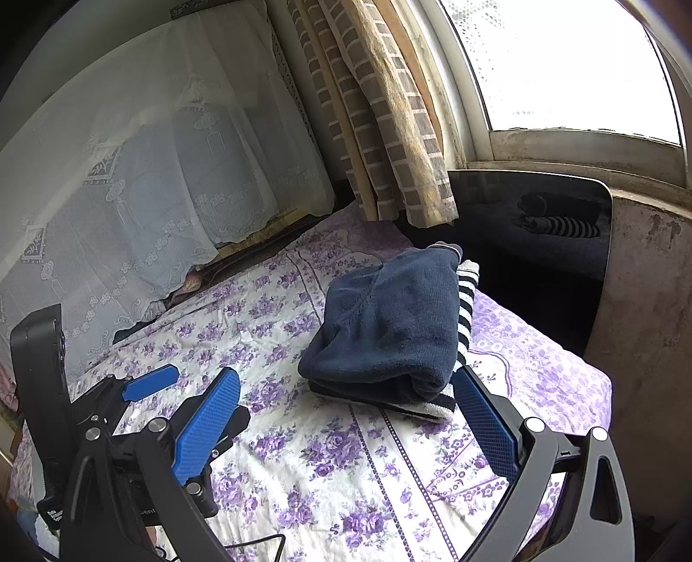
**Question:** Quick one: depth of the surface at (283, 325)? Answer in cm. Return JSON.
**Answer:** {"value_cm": 51.8}

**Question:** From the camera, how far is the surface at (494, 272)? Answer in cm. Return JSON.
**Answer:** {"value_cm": 60.5}

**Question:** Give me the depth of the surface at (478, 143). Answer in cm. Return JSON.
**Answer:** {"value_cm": 54.3}

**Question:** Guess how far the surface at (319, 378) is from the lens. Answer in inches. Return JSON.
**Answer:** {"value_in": 11.8}

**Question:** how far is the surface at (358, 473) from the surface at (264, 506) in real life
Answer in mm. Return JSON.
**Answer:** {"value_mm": 135}

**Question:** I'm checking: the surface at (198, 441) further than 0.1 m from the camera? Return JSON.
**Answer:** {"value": false}

